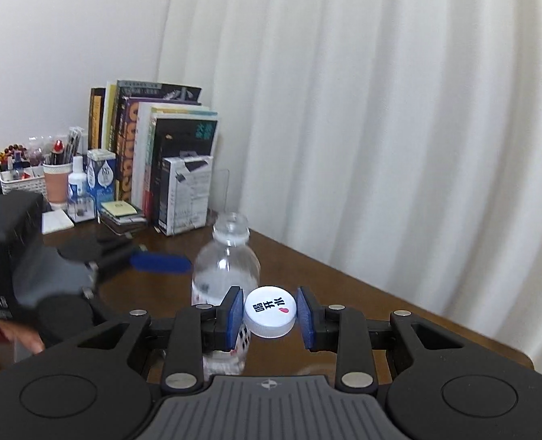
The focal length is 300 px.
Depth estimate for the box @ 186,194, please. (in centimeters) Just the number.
56.7
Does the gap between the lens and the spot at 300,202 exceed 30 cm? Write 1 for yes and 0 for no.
1
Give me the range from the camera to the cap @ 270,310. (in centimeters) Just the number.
13.0
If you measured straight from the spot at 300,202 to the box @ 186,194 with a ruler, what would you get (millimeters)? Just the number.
228
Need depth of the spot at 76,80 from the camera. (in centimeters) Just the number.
66.2
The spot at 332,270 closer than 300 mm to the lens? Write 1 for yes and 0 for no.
0
